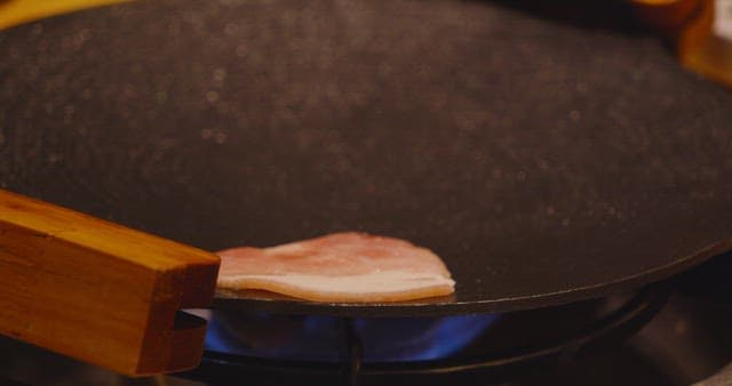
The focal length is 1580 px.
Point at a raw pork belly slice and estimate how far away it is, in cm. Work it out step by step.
Location: (337, 268)
Edges: (221, 266), (450, 275)
Apparent size = √((450 - 221)² + (275 - 266)²) = 229 px
Real size ≈ 8.5 cm
Depth = focal length × real size / apparent size = 1580 × 8.5 / 229 = 58.6 cm
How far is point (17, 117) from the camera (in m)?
0.727
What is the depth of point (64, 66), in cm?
77.2
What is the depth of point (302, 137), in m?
0.797
